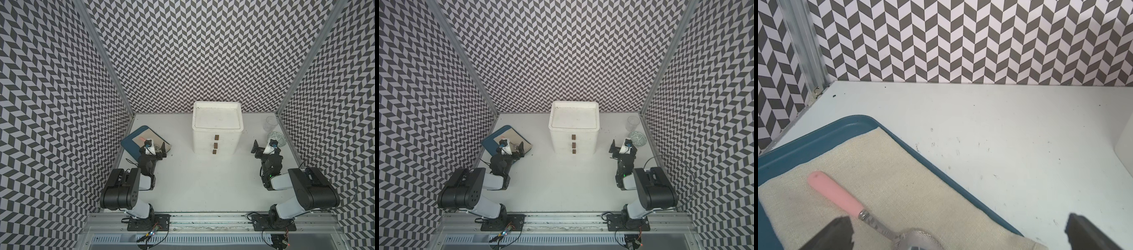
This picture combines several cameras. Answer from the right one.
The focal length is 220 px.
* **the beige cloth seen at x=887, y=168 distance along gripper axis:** 14.4 centimetres
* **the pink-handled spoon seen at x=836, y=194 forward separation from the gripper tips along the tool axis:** 10.5 centimetres
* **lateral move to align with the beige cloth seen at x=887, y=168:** left by 7.6 centimetres
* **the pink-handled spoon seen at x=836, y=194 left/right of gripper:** left
